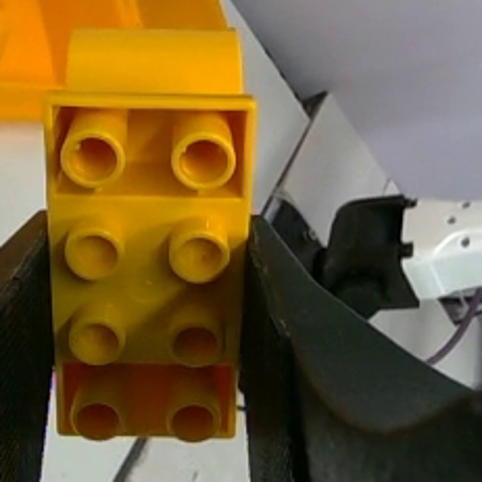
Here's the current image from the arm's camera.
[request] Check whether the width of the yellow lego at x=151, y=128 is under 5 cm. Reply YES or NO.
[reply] YES
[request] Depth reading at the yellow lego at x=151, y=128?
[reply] 12.6 cm
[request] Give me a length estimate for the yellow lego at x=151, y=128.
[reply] 6.8 cm
